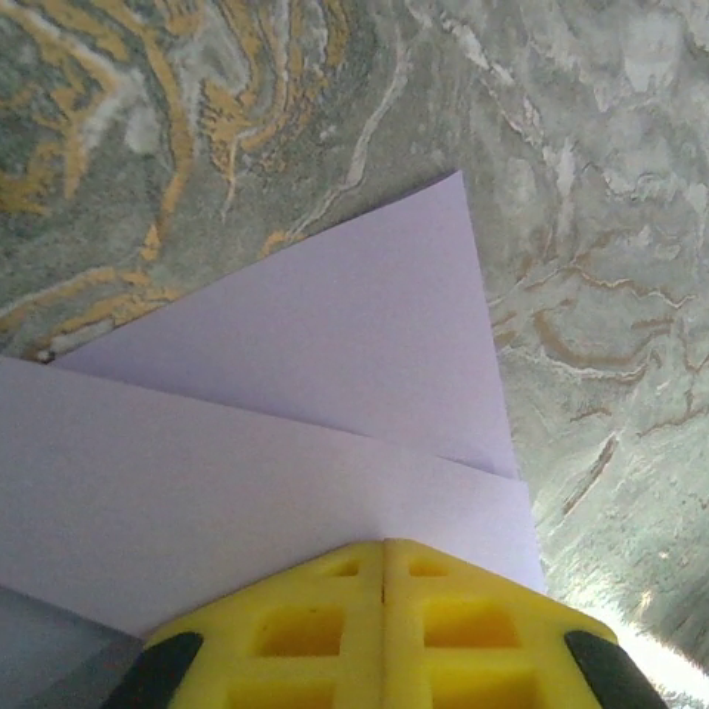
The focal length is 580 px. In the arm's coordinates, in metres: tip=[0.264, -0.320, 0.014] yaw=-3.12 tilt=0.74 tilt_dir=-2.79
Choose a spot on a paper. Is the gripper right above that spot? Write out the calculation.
Paper: at (118, 502)
Where the gripper would land: (372, 569)
Error right in the picture ≈ -0.037 m
Error up in the picture ≈ 0.026 m
Picture right, in the arm's axes = (cos(yaw), sin(yaw)) = (cos(-3.12), sin(-3.12)) = (-1.000, -0.022)
Picture up, in the arm's axes = (-sin(yaw), cos(yaw)) = (0.022, -1.000)
Move = error right · picture right + error up · picture up = -0.037 · (-1.000, -0.022) + 0.026 · (0.022, -1.000) = (0.038, -0.025) m
New position = tip + move = (0.264, -0.320) + (0.038, -0.025) = (0.302, -0.345) m
Length of the move = √(0.038² + (-0.025)²) = 0.045 m
Lined up (within 0.02 m)? 0.045 ≥ 0.02, so no
